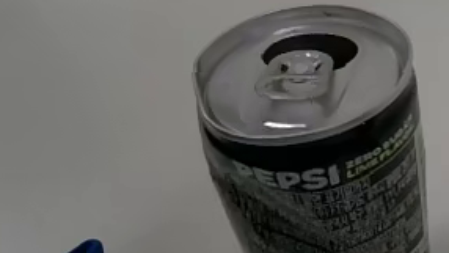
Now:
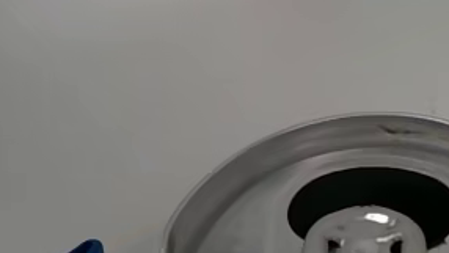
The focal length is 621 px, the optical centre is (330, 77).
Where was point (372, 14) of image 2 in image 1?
out of view
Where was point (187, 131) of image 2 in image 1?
hidden
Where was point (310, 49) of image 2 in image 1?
out of view
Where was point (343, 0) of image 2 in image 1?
out of view
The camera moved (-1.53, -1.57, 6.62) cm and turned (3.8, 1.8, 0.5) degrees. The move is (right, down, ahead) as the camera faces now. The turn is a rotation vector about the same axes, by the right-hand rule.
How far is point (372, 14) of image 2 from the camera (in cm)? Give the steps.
In image 1: out of view, so can't triangulate
Depth ~ 35.8 cm
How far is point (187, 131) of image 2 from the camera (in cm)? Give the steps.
In image 1: hidden, so can't triangulate
Depth ~ 28.0 cm
